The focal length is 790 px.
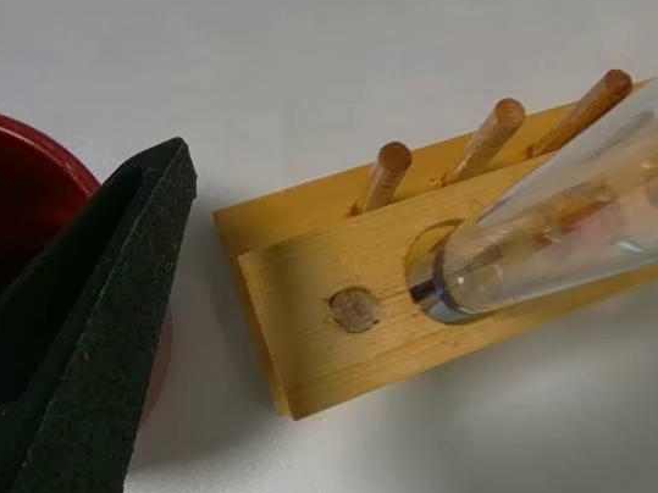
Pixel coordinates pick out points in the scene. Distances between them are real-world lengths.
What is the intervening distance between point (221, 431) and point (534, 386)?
96 millimetres

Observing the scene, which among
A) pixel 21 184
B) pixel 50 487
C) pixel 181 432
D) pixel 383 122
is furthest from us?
pixel 383 122

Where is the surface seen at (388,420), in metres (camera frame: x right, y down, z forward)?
(0.019, 0.052, 0.243)

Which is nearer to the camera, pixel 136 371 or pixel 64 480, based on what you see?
pixel 64 480

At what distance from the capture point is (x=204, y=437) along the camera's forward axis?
0.24 meters

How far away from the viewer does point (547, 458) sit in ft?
0.80

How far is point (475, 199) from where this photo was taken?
0.539ft

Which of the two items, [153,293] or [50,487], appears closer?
[50,487]

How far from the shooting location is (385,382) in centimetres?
15.9

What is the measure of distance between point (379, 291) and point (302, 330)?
0.02 metres

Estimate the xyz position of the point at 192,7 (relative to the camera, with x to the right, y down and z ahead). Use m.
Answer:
(-0.044, -0.079, 0.265)

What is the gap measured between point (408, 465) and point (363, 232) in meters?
0.11

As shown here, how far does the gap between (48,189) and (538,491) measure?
16.4cm

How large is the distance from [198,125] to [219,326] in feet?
0.21

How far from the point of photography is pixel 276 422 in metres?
0.24

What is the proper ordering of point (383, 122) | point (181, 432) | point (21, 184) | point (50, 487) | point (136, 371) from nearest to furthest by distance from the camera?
point (50, 487), point (136, 371), point (21, 184), point (181, 432), point (383, 122)

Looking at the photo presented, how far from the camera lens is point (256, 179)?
10.02 inches

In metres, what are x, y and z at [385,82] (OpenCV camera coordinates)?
(0.020, -0.055, 0.263)

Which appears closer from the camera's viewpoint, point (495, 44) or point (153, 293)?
point (153, 293)

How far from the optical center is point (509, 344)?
0.813 feet

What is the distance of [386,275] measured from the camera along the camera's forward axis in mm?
161

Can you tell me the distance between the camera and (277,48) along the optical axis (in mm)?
264

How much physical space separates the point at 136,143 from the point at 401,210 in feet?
0.40
